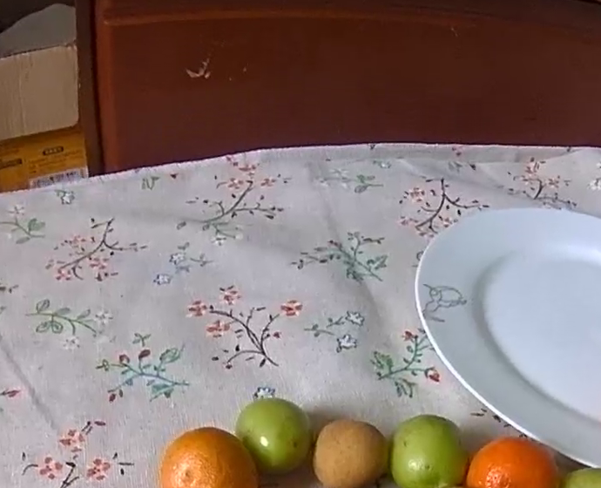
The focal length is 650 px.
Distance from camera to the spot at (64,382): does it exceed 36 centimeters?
no
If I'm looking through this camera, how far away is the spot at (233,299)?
32.2 centimeters
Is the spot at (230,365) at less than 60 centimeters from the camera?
yes
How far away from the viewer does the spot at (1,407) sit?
25.7 centimeters
